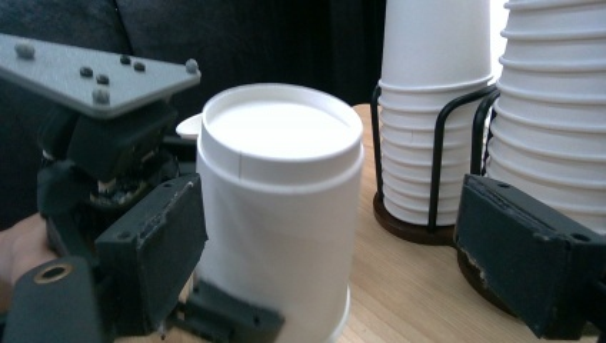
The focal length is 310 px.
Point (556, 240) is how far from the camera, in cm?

6.2

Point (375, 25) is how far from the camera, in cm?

136.0

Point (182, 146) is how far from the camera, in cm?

18.5

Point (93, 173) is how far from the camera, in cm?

12.8

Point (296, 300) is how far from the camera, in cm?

12.8

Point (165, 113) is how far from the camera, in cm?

14.3

